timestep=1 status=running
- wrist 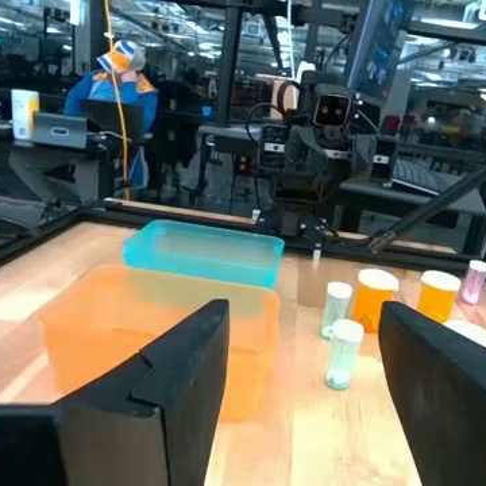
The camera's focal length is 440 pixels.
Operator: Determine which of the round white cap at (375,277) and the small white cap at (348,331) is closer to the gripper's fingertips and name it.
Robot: The small white cap
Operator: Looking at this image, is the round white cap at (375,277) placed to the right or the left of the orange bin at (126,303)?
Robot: Right
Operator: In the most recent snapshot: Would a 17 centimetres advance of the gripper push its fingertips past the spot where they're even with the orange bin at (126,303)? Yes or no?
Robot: No
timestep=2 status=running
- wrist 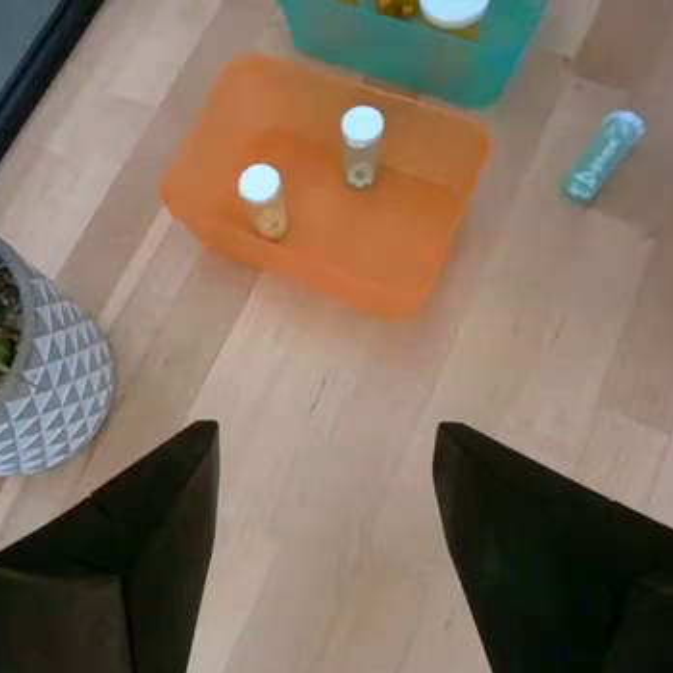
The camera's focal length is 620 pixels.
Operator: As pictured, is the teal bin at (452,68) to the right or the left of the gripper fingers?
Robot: Right
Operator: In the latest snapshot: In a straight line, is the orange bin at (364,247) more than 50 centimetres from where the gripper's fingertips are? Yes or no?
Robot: No
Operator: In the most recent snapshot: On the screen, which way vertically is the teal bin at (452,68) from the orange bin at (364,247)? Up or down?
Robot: Up
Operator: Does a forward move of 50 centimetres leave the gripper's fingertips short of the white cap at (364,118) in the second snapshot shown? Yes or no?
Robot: No
